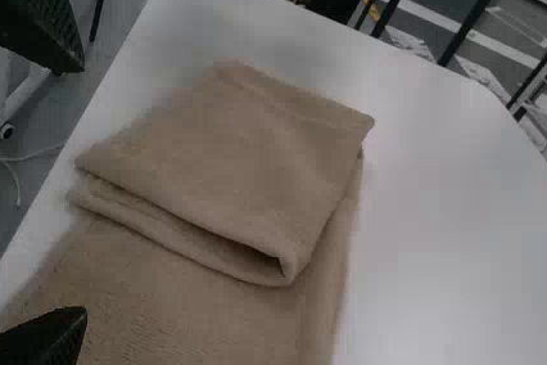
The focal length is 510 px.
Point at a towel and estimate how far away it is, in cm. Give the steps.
Position in the image: (202, 260)
Edge pixels: (43, 267), (338, 311)
Span in pixels = √((338 - 43)² + (311 - 267)²) = 298 px
True span ≈ 17.2 cm
Depth = focal length × true span / span in pixels = 510 × 17.2 / 298 = 29.4 cm
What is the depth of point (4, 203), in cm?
129.9
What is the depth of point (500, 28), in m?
6.548
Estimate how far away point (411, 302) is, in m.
0.374
